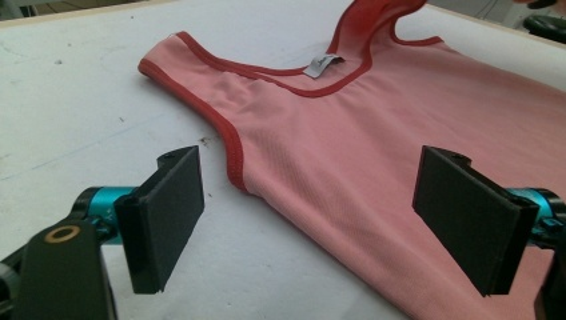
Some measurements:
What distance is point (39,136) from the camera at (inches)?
6.6
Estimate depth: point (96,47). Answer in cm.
25.8
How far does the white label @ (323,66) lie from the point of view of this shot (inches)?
10.6
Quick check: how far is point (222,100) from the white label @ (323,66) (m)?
0.107
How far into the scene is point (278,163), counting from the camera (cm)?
17.3
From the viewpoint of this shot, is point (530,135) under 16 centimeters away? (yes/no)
No.
